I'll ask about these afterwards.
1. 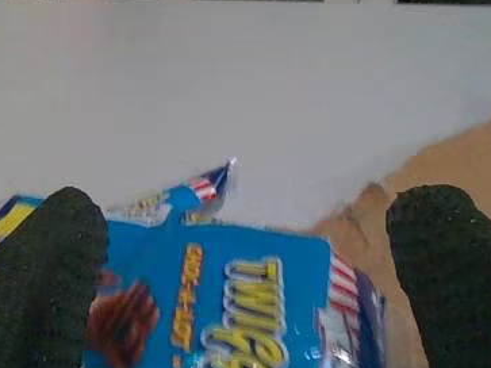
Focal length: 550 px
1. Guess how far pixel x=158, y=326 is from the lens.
0.164 meters
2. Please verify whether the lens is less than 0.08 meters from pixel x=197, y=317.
no
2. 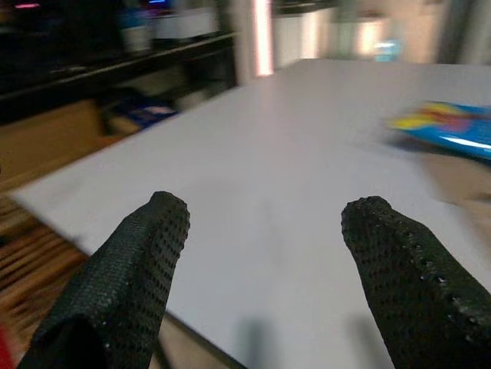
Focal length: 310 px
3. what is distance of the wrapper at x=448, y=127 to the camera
0.303 meters
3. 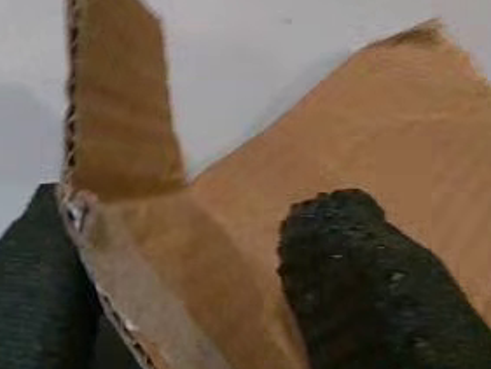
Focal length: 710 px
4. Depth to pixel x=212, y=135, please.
0.158 meters
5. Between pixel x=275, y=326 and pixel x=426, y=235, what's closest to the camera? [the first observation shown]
pixel x=426, y=235
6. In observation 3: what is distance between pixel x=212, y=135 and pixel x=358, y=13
0.106 meters
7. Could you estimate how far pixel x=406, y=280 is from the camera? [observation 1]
0.101 meters
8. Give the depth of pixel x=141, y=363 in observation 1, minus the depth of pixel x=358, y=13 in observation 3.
-0.087 meters
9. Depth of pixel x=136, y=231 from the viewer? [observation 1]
0.197 meters
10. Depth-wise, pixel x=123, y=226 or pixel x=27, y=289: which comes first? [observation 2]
pixel x=123, y=226
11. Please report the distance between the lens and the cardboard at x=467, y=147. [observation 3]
0.185 meters
